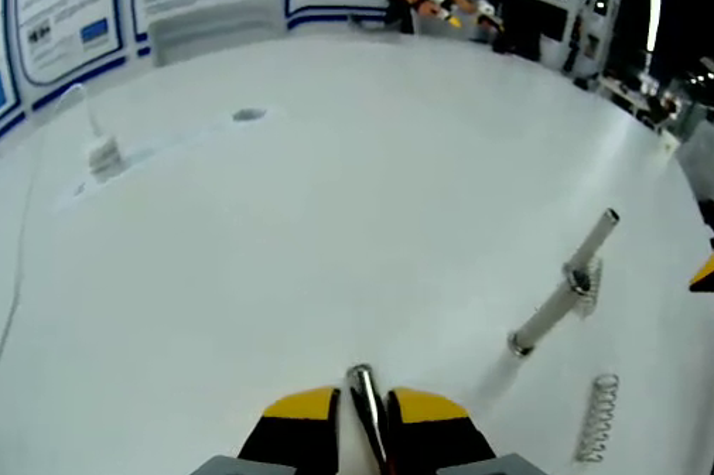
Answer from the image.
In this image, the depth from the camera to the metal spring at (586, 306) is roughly 15.6cm.
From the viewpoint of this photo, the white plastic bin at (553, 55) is 146.9cm away.
